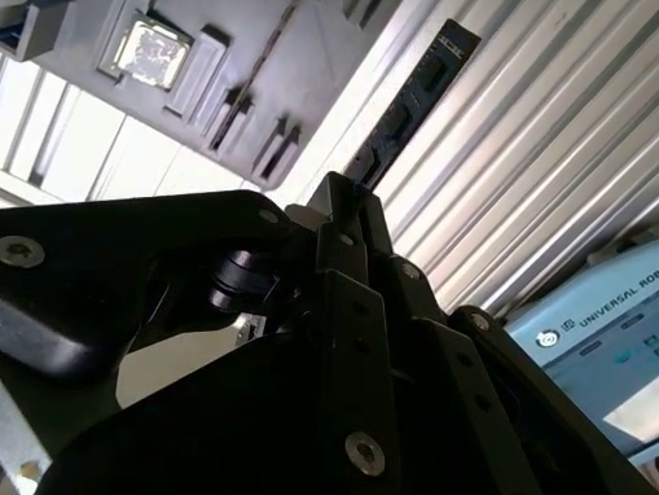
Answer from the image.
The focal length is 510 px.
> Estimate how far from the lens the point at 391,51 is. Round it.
31cm
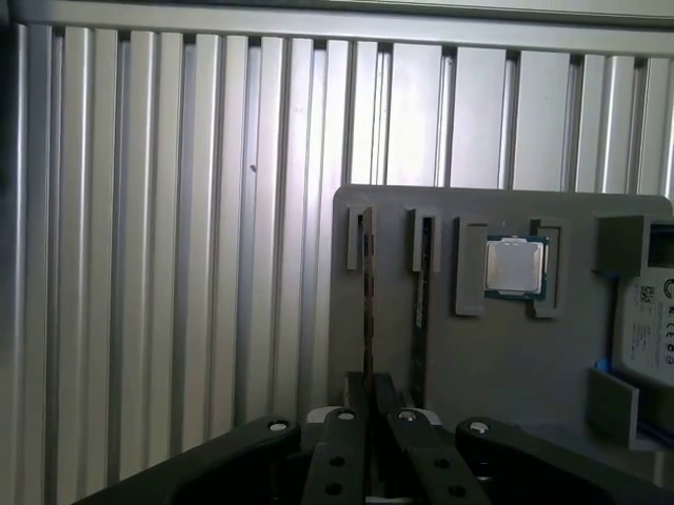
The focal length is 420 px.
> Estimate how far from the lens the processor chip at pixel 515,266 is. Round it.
24cm
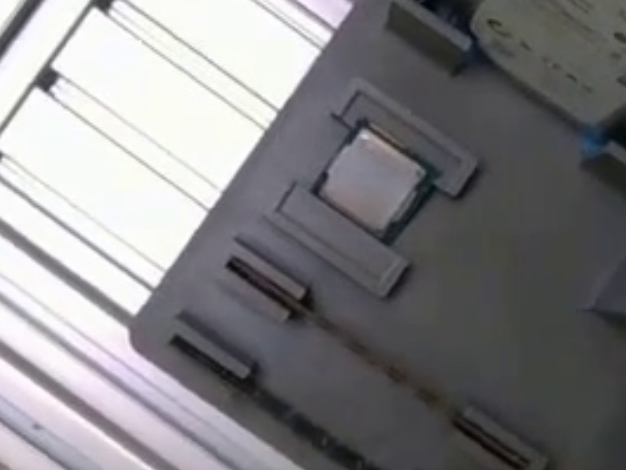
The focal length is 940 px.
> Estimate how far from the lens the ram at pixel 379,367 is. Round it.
36cm
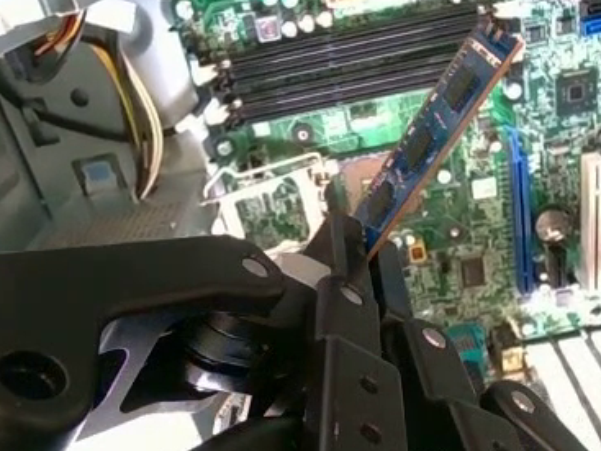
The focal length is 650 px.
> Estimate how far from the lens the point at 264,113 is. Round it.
35cm
